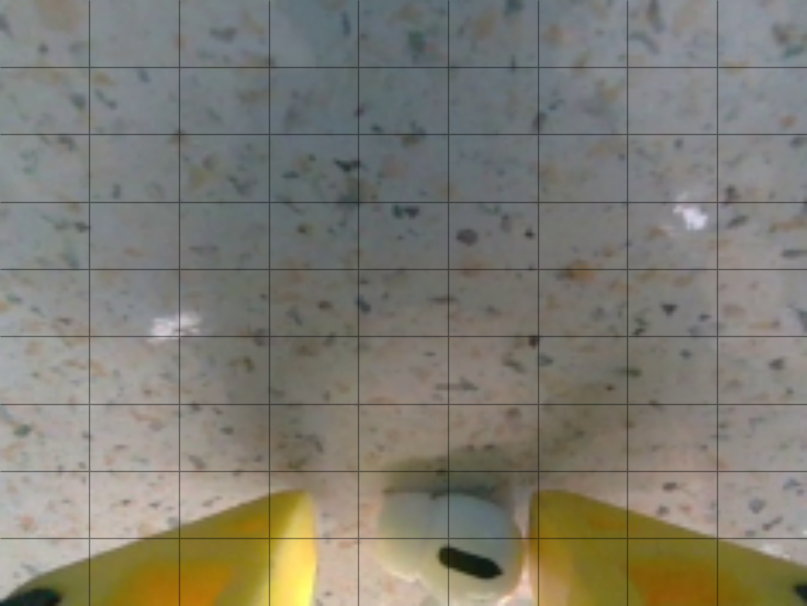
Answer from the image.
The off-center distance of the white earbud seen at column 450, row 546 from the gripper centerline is 0.4 cm right.
